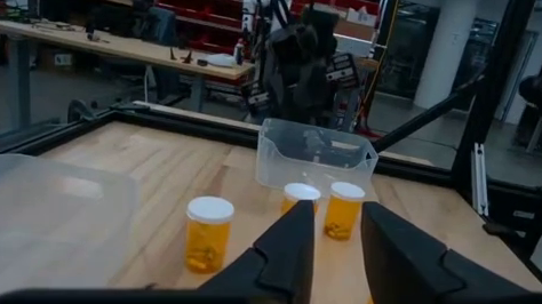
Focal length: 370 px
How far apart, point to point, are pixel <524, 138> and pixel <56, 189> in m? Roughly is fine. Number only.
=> 5.2
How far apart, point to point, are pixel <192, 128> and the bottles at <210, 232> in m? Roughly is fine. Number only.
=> 0.4
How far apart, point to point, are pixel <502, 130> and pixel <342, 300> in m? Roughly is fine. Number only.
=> 5.1
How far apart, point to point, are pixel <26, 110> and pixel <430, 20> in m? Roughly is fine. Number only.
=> 4.5
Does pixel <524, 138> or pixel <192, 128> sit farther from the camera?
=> pixel <524, 138>
